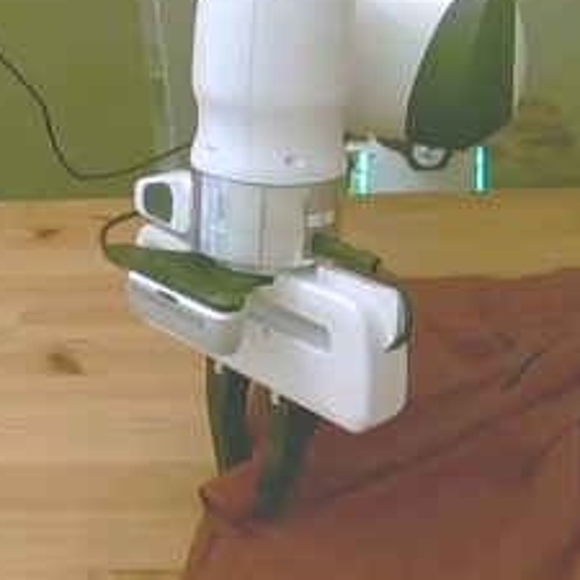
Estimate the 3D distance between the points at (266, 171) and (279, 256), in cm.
4.8
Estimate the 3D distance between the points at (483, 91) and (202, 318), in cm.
21.1
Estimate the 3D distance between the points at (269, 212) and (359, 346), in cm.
8.4
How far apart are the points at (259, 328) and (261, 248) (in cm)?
5.8
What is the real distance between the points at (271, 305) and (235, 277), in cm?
2.6
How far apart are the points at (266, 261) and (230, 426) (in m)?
0.145
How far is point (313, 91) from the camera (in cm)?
51.3
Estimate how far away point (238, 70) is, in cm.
50.8
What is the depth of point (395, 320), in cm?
52.1
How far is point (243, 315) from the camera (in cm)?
58.5
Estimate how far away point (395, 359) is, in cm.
53.9
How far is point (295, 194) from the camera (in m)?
0.531
